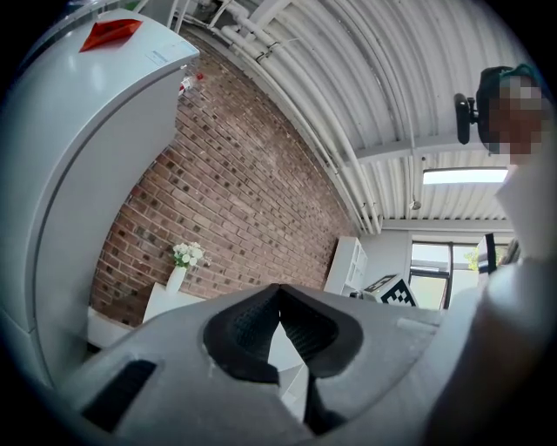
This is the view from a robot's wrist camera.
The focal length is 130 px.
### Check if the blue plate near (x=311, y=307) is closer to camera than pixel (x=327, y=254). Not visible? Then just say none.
none

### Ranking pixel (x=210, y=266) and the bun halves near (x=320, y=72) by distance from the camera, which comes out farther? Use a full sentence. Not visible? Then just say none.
none

### closer one? pixel (x=197, y=187) / pixel (x=318, y=239)
Use a full sentence.
The nearer to the camera, of pixel (x=197, y=187) and pixel (x=318, y=239), is pixel (x=197, y=187).

### Locate a brick wall and estimate the distance from the camera (inches). Not visible? Then just say none.
(x=253, y=183), 39 inches

